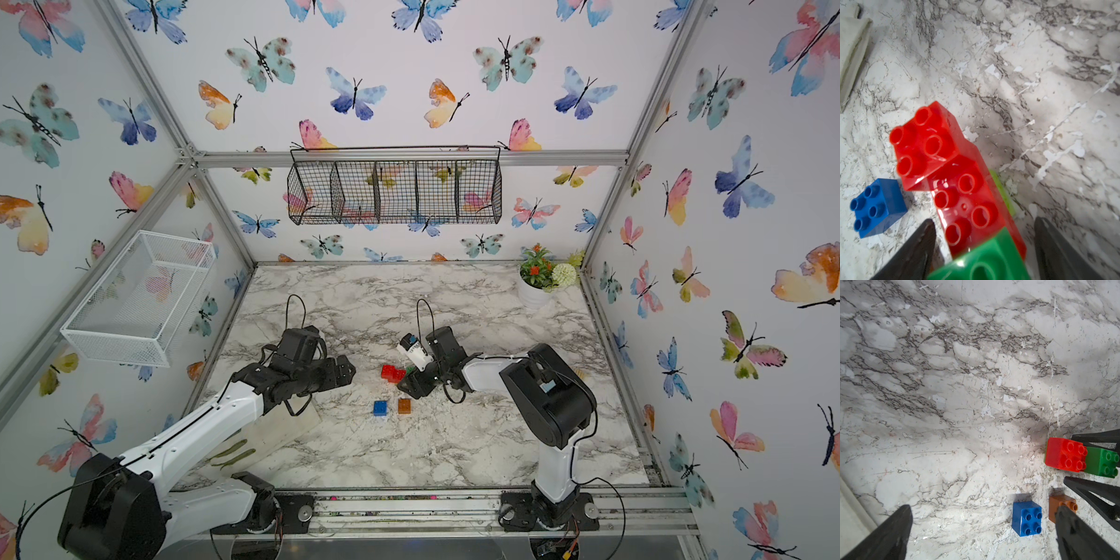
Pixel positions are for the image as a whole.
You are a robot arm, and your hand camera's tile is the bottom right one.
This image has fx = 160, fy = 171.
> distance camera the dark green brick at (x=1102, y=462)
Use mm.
approximately 184 mm
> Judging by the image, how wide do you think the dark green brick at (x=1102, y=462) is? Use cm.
approximately 3.9 cm
